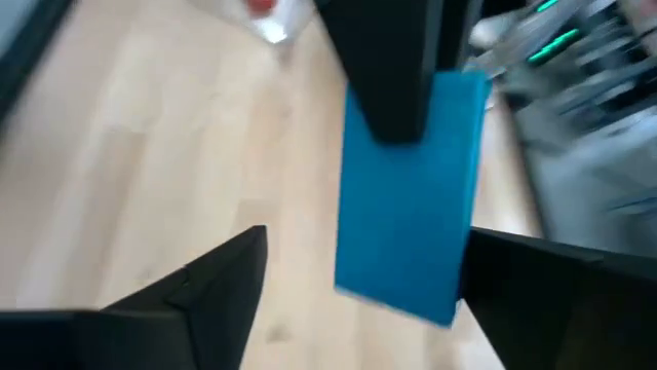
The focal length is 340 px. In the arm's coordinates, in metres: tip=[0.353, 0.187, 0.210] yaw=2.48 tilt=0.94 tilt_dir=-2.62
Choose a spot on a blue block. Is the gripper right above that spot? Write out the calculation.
Blue block: at (407, 183)
Where the gripper would land: (359, 242)
Error right in the picture ≈ -0.003 m
Error up in the picture ≈ 0.007 m
Picture right, in the arm's axes = (cos(yaw), sin(yaw)) = (cos(2.48), sin(2.48)) = (-0.789, 0.614)
Picture up, in the arm's axes = (-sin(yaw), cos(yaw)) = (-0.614, -0.789)
Move = error right × picture right + error up × picture up = -0.003 × (-0.789, 0.614) + 0.007 × (-0.614, -0.789) = (-0.002, -0.007) m
New position = tip + move = (0.353, 0.187) + (-0.002, -0.007) = (0.351, 0.180) m
Distance to move = √((-0.002)² + (-0.007)²) = 0.007 m
Lined up (within 0.02 m)? 0.007 < 0.02, so yes
